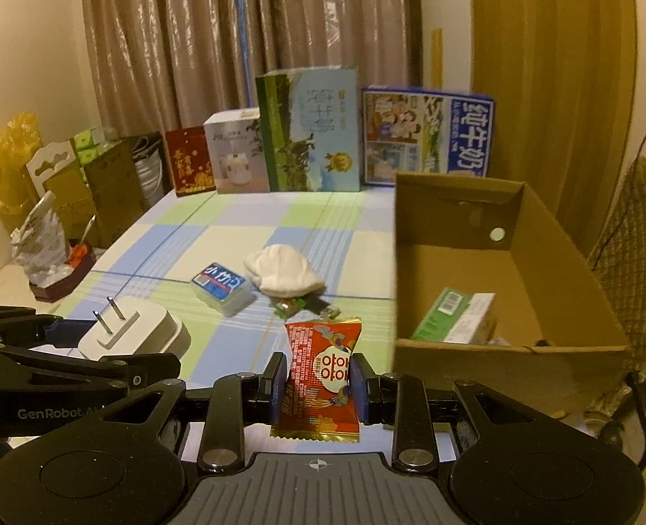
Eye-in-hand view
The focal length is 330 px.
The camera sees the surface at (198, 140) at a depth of 71.0 centimeters.
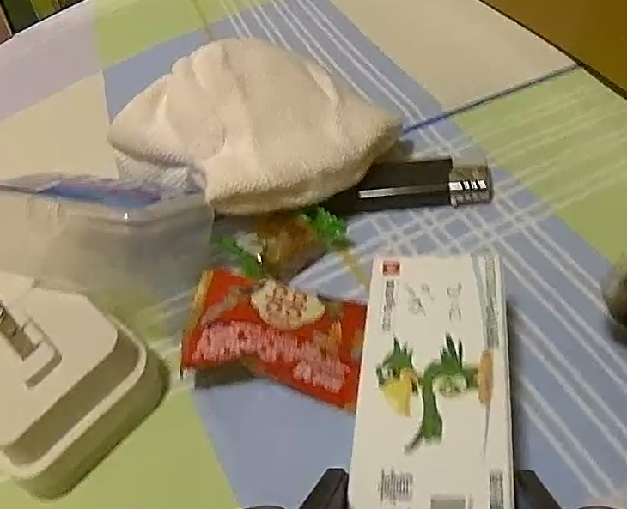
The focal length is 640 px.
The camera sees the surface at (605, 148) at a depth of 25.0 centimeters.
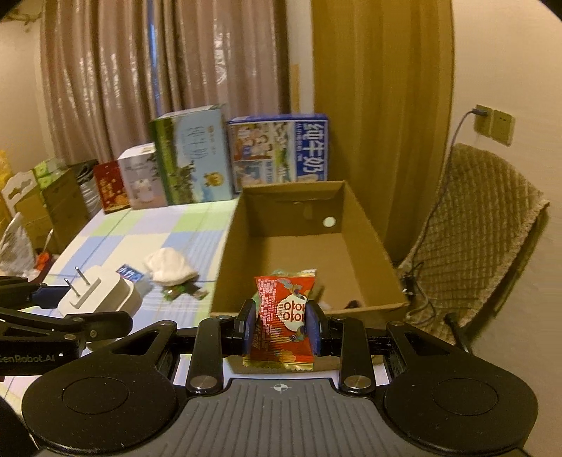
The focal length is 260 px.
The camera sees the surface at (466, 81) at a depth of 57.9 centimeters.
